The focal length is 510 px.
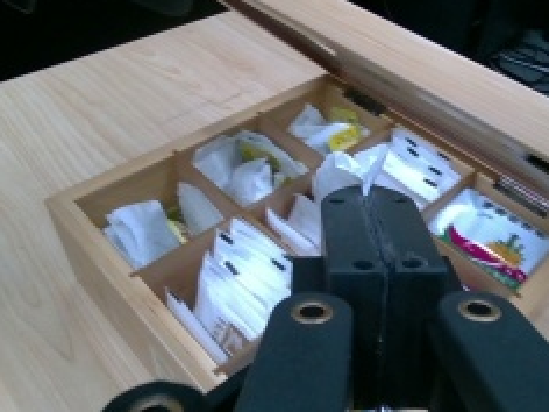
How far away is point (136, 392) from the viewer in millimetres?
60

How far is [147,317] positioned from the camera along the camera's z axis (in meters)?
0.243

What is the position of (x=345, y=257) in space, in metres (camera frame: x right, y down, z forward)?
(0.012, 0.008, 0.083)

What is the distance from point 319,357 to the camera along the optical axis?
0.062 m

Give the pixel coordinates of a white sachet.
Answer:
(366, 168)

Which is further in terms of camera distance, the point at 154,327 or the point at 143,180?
the point at 143,180

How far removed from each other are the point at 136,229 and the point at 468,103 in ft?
0.779

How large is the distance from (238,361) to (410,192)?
15.1 cm

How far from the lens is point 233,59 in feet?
1.834

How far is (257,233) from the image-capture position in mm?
279

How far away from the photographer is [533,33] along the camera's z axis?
207.2cm

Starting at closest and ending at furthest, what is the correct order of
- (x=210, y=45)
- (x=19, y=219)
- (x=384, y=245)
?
(x=384, y=245)
(x=19, y=219)
(x=210, y=45)

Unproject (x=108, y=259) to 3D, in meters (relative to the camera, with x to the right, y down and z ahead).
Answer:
(-0.084, 0.027, 0.268)

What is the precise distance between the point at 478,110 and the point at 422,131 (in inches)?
9.87

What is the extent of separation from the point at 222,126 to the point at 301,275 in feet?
0.878

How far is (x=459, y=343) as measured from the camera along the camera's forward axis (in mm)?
63

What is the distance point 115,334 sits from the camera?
0.320m

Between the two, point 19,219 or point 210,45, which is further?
point 210,45
